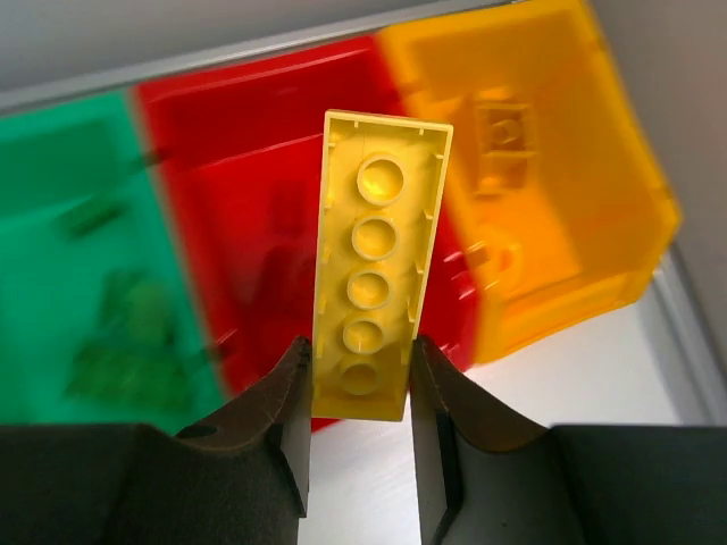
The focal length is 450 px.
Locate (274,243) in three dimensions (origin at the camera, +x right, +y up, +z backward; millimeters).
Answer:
(-57, 19, -267)

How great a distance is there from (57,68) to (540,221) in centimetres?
32.9

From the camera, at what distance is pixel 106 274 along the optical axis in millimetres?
253

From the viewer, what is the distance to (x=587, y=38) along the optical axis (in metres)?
0.25

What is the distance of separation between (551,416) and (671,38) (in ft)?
0.94

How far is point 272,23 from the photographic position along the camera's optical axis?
1.011ft

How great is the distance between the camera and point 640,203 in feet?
0.81

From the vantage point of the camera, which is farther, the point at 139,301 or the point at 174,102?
the point at 139,301

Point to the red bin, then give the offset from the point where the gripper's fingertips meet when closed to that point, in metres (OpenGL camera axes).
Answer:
(251, 149), offset (-0.070, 0.100, -0.123)

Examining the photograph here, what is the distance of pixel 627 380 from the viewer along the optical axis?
30.3 centimetres

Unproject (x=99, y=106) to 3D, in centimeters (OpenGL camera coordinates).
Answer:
(-12.0, 7.5, -19.6)

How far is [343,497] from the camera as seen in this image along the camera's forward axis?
0.26 m

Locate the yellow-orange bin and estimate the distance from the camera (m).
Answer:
(579, 183), 0.276 m

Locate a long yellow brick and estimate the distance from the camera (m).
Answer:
(375, 261), 0.120 m

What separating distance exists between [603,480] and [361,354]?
10.1 centimetres

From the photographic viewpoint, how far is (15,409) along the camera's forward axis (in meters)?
0.23

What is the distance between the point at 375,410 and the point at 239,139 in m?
0.18

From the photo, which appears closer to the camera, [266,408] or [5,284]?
[266,408]

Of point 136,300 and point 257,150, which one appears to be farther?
point 257,150

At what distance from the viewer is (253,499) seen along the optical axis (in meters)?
0.06
